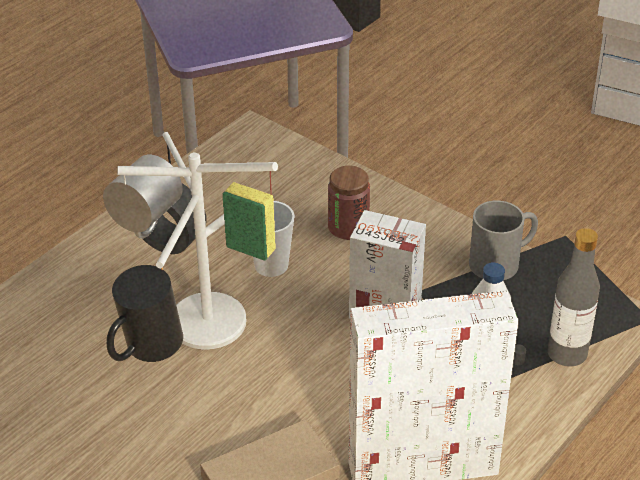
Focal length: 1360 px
pixel (369, 336)/the jar @ (347, 199) farther from lens: The jar @ (347, 199)
pixel (369, 336)–the jar @ (347, 199) distance: 55 centimeters
the box @ (385, 260) depth estimate: 197 centimeters
